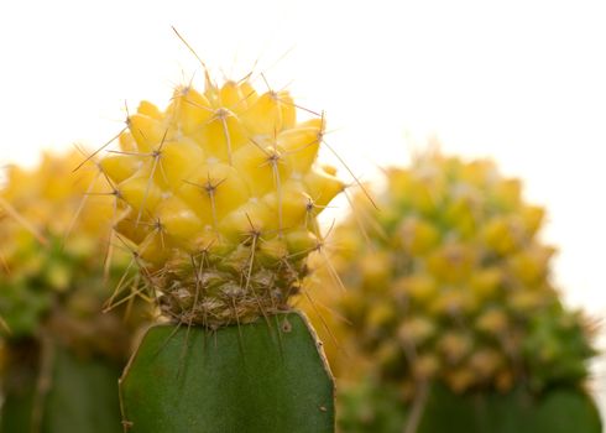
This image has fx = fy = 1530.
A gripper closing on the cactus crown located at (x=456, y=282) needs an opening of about 2.0 inches.
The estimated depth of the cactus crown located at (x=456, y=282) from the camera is 10.6 inches.
